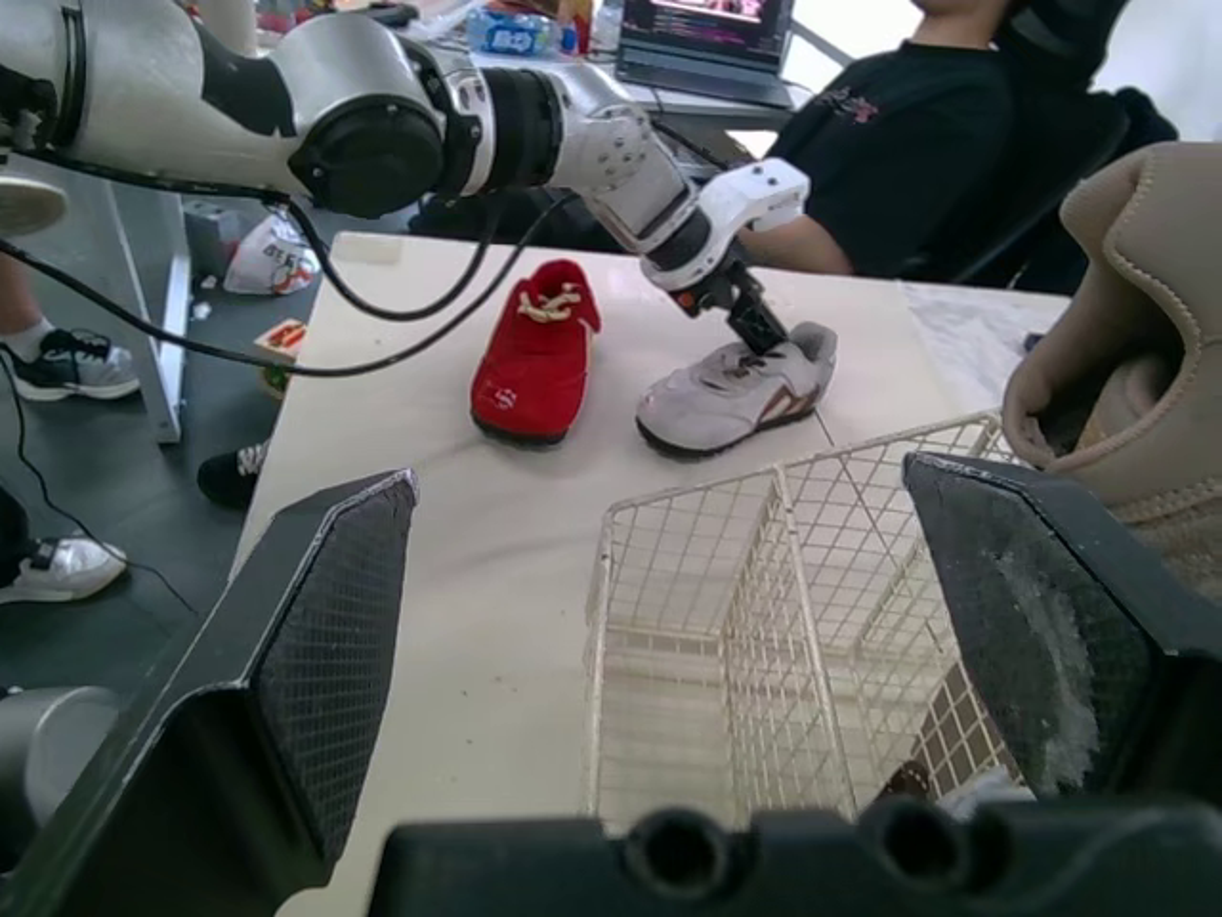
The small white shoe seen at column 65, row 568 or the red shoe seen at column 527, row 390: which one is nearer the camera? Answer: The red shoe.
How wide does the hand have to open to take the red shoe seen at column 527, row 390? Answer: ~6.8 centimeters.
